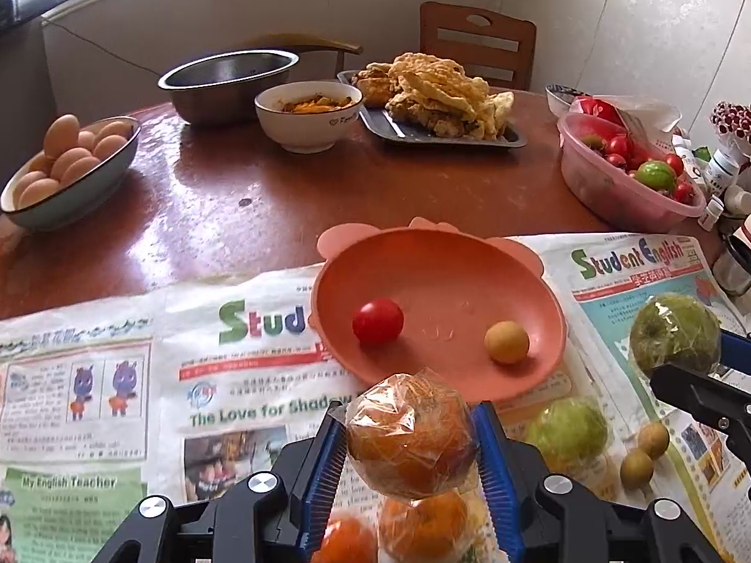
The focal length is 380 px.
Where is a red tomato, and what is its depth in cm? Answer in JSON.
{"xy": [378, 321], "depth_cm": 20.9}
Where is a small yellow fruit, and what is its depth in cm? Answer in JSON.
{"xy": [507, 344], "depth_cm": 21.9}
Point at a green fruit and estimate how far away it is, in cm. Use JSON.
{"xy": [675, 334], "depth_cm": 13.0}
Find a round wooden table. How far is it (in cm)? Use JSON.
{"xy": [238, 220], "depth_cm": 28.3}
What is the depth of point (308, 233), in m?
0.284
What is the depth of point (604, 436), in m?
0.177
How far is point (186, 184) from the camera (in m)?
0.308
